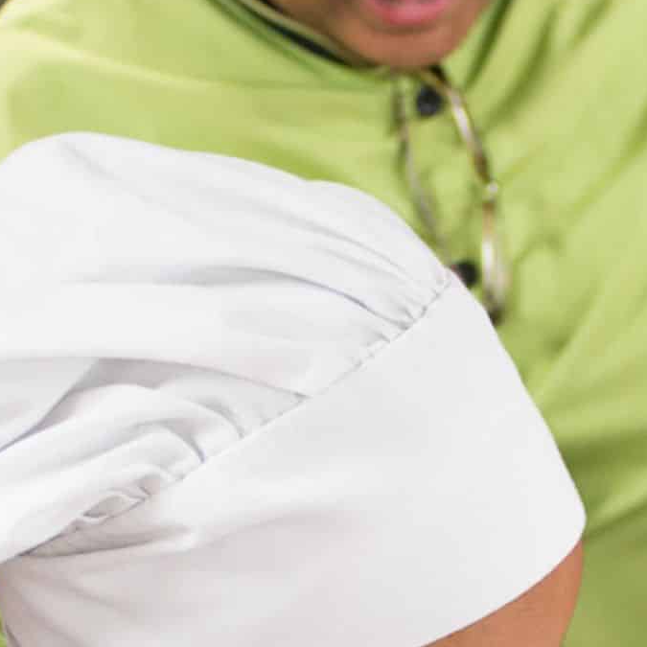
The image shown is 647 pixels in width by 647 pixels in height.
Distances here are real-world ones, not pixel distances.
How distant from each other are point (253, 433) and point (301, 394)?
0.08 feet

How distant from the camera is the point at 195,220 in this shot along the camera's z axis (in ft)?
2.18

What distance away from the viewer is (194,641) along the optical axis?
26.6 inches

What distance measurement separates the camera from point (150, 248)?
645mm

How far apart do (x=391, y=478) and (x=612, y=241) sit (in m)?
0.41

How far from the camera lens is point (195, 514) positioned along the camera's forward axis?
2.09 feet

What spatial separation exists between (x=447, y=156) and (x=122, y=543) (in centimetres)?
45

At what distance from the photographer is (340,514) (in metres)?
0.67

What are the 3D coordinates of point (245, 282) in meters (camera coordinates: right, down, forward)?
(-0.03, -0.02, 0.66)

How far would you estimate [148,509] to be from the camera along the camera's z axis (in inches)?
25.2

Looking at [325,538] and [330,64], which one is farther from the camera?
[330,64]

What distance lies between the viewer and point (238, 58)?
1.02 metres

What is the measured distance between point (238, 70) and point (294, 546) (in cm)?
43

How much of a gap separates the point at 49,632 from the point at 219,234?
7.2 inches

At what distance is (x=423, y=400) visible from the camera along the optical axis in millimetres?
684

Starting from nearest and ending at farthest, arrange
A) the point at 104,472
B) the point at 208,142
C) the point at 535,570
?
the point at 104,472 → the point at 535,570 → the point at 208,142

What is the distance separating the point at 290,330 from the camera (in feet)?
2.14

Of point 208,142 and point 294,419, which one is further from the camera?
point 208,142

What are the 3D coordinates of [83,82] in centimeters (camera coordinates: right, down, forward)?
(-14, -14, 100)

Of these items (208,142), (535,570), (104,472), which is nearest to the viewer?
(104,472)

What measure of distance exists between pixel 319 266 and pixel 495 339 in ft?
0.37

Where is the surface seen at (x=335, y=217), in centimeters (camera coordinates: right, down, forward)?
(1, -4, 69)

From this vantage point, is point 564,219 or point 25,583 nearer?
point 25,583
